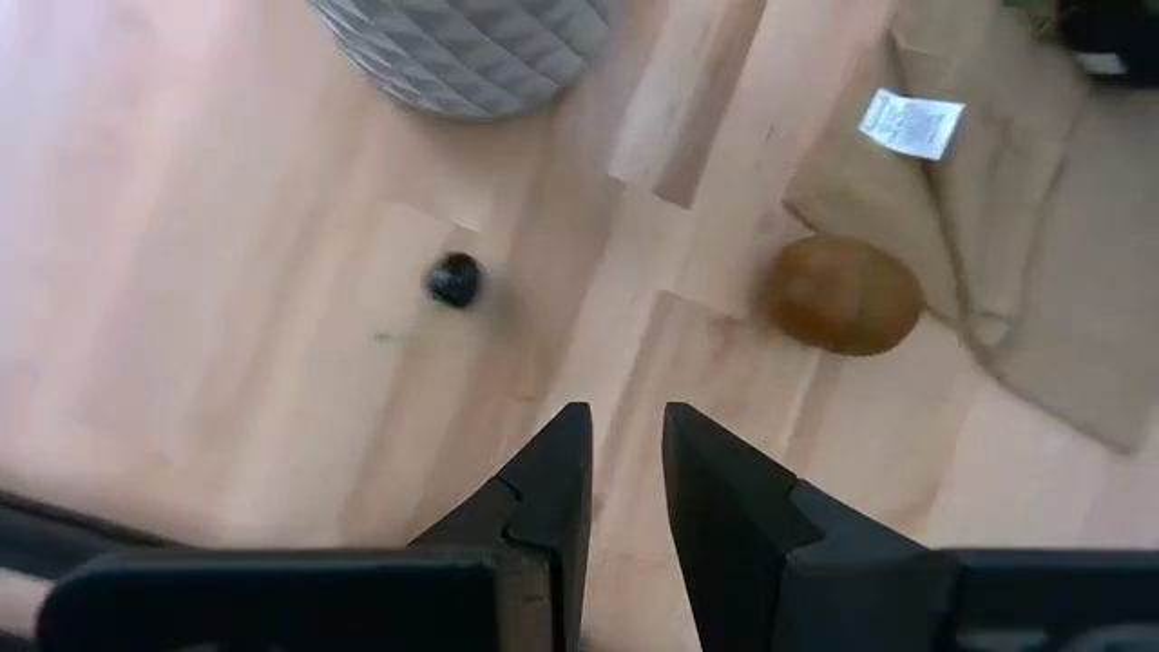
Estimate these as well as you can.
The breadth of the brown ball is about 6.6 centimeters.
The brown ball lies at roughly 25.3 centimeters from the camera.
